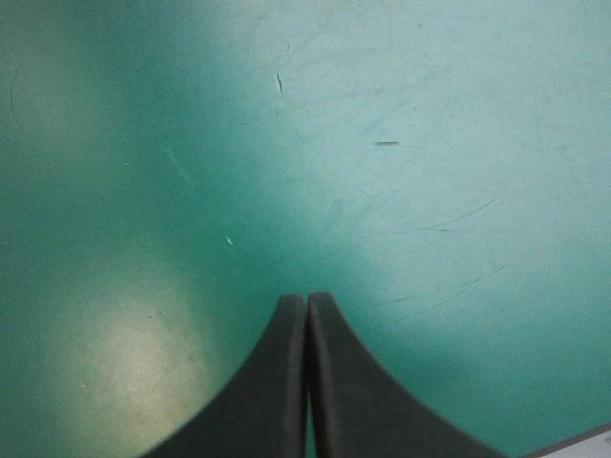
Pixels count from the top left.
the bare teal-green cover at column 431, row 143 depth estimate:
0.188 metres
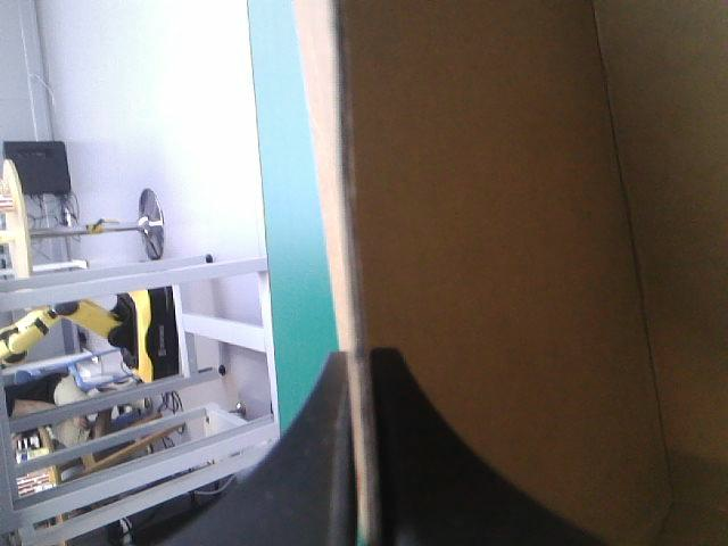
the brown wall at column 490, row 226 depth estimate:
0.191 metres
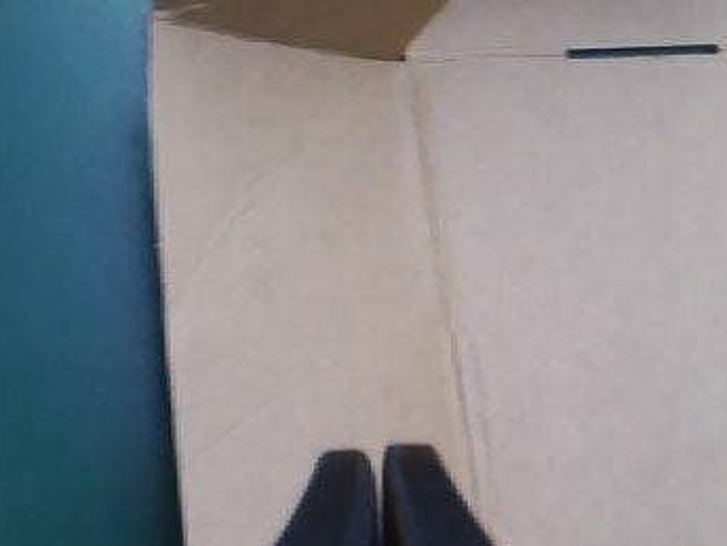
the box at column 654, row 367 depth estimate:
0.359 metres
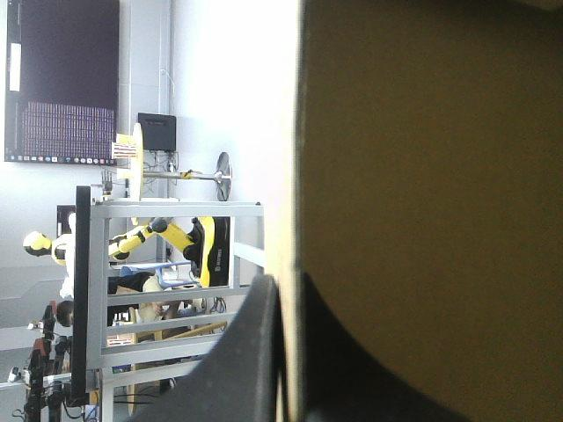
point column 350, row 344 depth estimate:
0.080 metres
